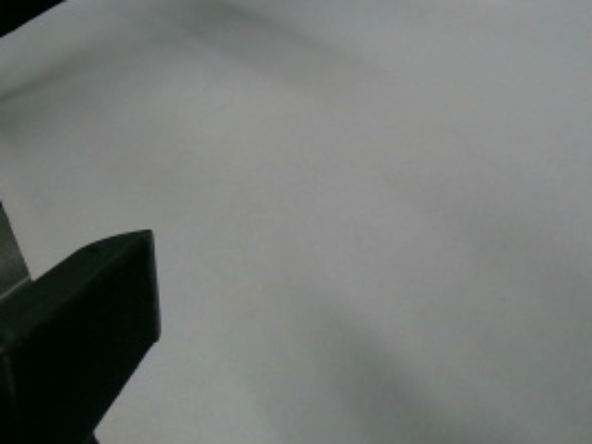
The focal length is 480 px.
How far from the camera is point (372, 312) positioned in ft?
0.56

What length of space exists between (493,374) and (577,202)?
0.235 feet

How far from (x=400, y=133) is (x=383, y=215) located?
47 millimetres

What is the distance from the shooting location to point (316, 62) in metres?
0.28

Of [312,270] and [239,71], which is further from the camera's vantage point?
[239,71]

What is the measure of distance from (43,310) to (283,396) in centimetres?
11.2

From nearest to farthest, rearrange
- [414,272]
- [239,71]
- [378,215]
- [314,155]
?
[414,272], [378,215], [314,155], [239,71]

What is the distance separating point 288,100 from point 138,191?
9.6cm

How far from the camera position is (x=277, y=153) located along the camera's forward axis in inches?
9.62

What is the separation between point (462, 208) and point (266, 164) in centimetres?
10.2

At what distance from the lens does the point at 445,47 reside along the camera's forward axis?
0.25m

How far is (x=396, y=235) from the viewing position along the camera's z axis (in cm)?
18.7

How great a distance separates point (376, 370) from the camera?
0.519 feet

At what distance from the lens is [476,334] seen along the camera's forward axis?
15.2 centimetres

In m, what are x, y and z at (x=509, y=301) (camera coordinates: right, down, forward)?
(0.071, 0.026, 0.154)

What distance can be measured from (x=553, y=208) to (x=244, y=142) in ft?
0.51

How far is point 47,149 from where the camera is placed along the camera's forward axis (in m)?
0.33

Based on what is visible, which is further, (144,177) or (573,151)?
(144,177)

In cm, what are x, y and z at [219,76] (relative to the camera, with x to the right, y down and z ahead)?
(-4.8, -9.4, 31.2)

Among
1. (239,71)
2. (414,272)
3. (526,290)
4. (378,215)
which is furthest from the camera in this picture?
(239,71)

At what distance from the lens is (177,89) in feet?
1.05

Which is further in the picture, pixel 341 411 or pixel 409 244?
pixel 409 244

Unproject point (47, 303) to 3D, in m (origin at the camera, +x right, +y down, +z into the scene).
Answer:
(-0.035, 0.011, 0.070)
